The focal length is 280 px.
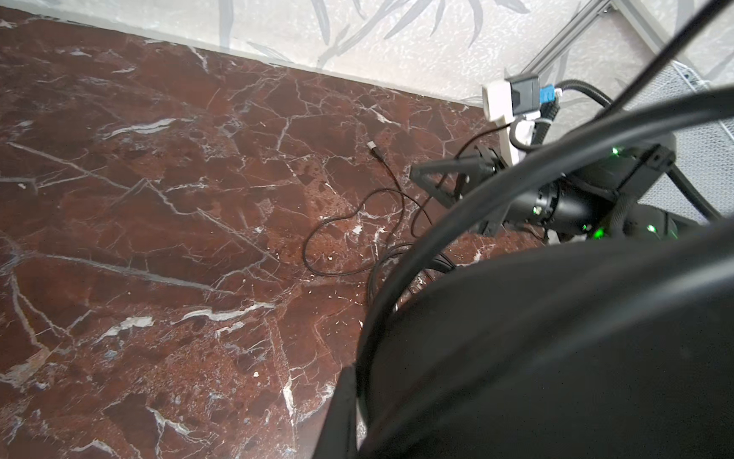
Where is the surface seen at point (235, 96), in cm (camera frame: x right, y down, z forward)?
(-25.0, -23.5, 53.3)

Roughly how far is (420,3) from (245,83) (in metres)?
0.407

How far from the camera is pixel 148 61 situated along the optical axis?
0.487 m

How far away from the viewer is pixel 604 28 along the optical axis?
0.690 metres

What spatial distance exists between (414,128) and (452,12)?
0.252 meters

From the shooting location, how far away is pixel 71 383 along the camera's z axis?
1.020ft

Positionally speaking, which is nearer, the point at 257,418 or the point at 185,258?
the point at 257,418

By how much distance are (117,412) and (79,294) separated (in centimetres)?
13.7

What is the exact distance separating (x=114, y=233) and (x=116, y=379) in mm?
170

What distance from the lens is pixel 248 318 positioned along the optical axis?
40.5 centimetres

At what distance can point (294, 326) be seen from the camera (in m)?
0.425

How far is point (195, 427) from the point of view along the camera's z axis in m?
0.339

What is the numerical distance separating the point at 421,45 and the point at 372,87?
0.508 feet

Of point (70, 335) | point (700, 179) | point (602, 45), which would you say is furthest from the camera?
point (602, 45)

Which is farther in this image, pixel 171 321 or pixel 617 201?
pixel 171 321

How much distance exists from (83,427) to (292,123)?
0.496 meters

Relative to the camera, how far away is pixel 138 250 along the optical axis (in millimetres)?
381

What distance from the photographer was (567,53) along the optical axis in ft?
2.505

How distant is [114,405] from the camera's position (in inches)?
12.51

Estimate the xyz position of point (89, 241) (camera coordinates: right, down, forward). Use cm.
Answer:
(-35.4, 1.4, 36.2)

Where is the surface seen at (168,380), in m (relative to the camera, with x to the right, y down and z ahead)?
(-0.238, 0.168, 0.345)

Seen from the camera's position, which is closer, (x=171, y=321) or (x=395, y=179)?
(x=171, y=321)

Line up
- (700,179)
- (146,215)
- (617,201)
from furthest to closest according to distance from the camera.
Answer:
(700,179)
(146,215)
(617,201)
